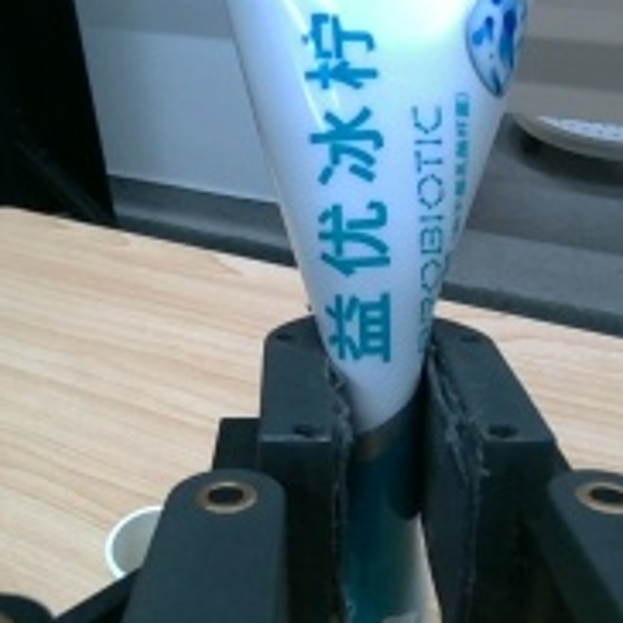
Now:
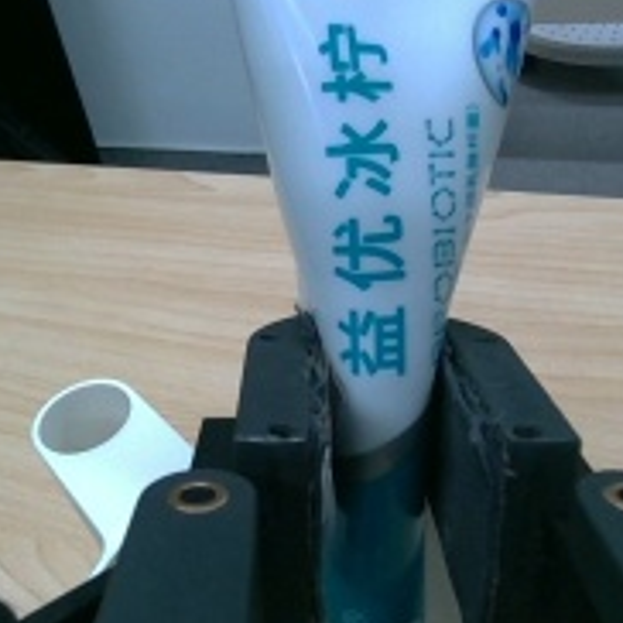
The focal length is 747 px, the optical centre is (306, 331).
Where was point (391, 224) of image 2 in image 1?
moved
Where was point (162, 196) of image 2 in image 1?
[191, 274]
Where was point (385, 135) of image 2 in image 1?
moved
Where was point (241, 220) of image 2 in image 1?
[264, 309]
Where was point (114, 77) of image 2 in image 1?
[134, 111]
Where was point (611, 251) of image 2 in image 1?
[602, 389]
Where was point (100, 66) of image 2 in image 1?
[122, 99]
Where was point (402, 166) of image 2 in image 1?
moved
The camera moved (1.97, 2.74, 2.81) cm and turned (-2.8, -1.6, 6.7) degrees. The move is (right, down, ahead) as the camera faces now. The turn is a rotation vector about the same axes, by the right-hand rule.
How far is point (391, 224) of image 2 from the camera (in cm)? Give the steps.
Same point in image 1: it moved, so can't triangulate
Depth by eye: about 8.2 cm
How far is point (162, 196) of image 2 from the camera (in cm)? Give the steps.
Same point in image 1: (191, 274)
Lens distortion: small
Corrected for the turn = (191, 274) rotated by (2.8, 1.6, -6.7) degrees = (204, 250)
Parallax in y = 250 - 196 = 54 px
Pixels from centre = 250 - 331 = -81 px
Depth = (focal length * move down - pixels from centre * move ahead) / parallax = (747 * 2.74 - (-81) * 2.81) / 54 = (2046.78 - (-227.61)) / 54 = 2274.39 / 54 = 42.1 cm
